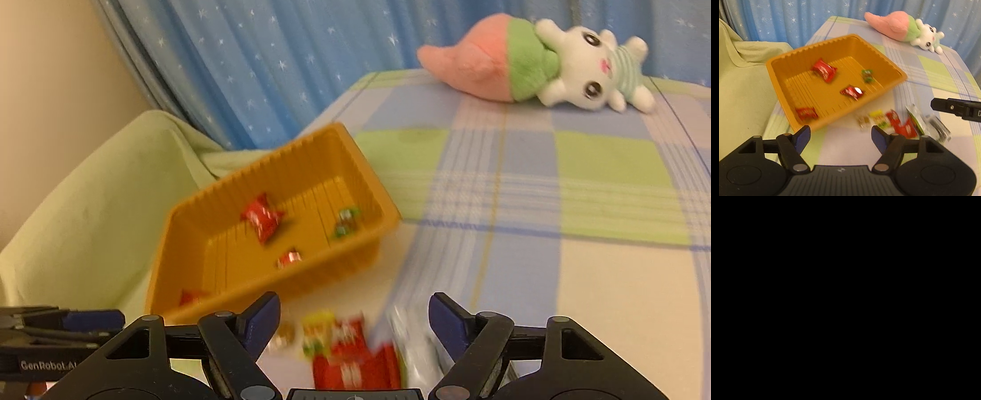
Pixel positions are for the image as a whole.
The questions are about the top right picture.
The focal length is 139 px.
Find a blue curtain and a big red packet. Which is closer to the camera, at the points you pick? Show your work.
Blue curtain: at (811, 4), depth ≈ 67.8 cm
Big red packet: at (824, 70), depth ≈ 33.5 cm
Compare the depths: 33.5 < 67.8
Answer: big red packet
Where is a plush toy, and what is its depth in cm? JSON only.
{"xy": [906, 26], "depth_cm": 45.2}
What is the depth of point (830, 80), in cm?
35.2
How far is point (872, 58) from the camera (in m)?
0.36
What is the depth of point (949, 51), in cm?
59.4
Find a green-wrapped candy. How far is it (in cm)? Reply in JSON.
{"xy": [867, 76], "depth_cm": 35.8}
